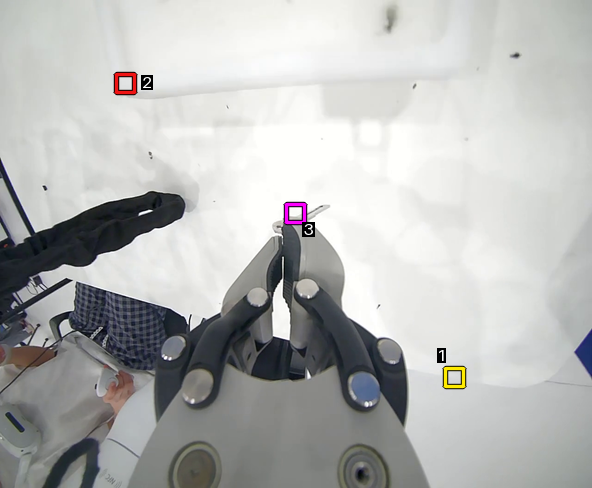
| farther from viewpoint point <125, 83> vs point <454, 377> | Point <454, 377>. |
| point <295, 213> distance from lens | 253 mm. |
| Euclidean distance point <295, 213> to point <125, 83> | 216 mm. |
